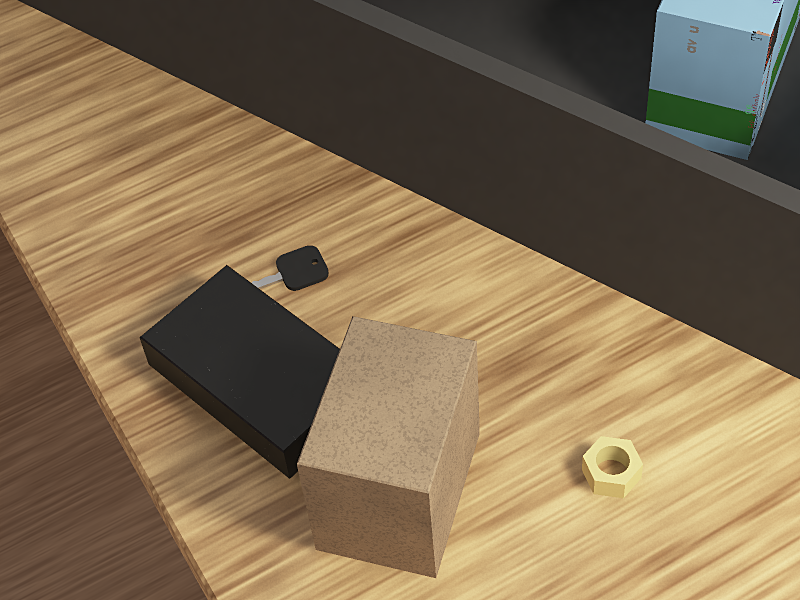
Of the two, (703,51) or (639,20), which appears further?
(639,20)

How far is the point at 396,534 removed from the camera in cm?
70.4

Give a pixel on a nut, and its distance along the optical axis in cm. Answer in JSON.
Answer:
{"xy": [616, 453], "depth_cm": 75.8}

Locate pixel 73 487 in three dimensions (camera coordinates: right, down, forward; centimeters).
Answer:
(-37.0, 21.2, 172.6)

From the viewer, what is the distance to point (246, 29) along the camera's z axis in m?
0.861

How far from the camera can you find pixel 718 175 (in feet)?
2.342

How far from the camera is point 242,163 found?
89.9 centimetres

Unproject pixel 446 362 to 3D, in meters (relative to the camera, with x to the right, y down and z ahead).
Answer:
(0.021, 0.029, 0.704)

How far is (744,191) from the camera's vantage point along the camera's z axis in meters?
0.709

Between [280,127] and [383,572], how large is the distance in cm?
30.3

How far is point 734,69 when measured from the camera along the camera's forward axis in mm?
823

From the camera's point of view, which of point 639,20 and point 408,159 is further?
point 639,20

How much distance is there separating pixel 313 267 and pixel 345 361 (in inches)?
5.77

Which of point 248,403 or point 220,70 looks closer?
point 248,403

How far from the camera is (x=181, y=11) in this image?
34.95 inches

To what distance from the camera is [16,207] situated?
2.915 feet

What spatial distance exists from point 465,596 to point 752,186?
235 millimetres

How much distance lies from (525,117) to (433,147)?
8.1 centimetres
